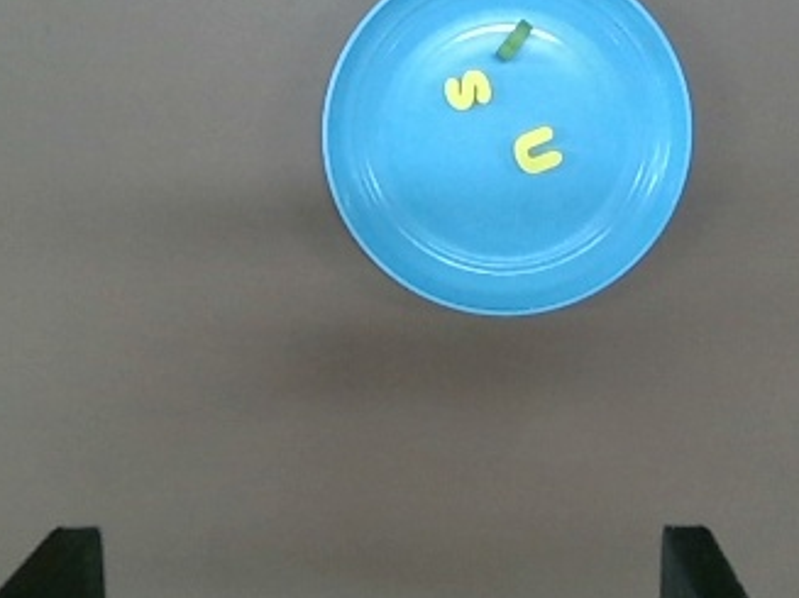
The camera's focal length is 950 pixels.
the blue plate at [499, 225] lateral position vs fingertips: 4.0 centimetres to the right
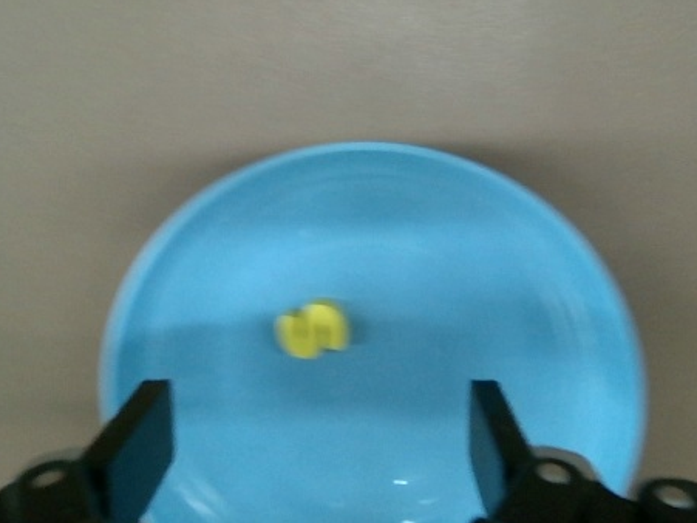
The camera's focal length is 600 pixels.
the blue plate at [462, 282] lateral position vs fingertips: 5.0 centimetres to the right
